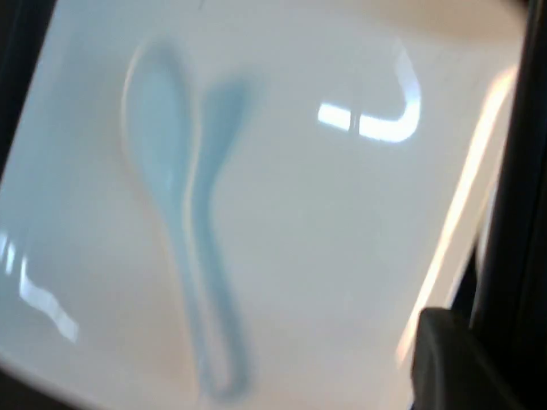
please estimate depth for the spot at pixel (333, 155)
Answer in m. Approx. 0.269 metres
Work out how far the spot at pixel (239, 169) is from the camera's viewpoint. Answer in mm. Approx. 275 millimetres
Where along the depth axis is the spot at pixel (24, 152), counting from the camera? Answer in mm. Approx. 279 millimetres
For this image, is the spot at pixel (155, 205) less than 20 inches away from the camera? Yes
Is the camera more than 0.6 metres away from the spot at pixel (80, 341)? No
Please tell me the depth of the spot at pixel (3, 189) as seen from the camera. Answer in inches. Approx. 11.0 inches
